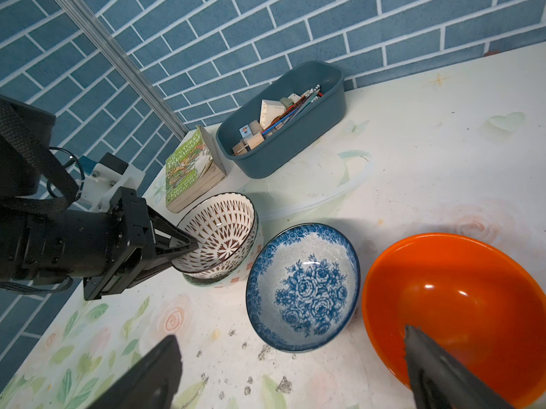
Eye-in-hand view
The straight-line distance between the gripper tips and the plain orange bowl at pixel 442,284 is 17.4 centimeters.
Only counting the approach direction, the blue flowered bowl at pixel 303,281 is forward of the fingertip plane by 14.5 centimeters.
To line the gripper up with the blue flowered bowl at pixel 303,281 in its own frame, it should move 1.8 centimeters to the right and 10.3 centimeters down.
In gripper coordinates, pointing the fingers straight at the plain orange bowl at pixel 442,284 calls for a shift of 13.4 centimeters to the right and 5.9 centimeters down.
